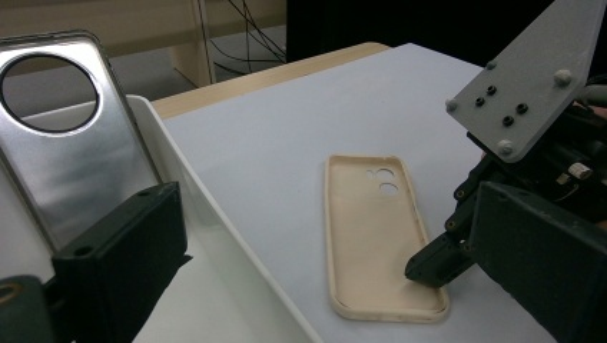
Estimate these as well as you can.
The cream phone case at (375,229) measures 8.3cm across.
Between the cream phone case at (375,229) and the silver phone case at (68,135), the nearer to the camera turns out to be the silver phone case.
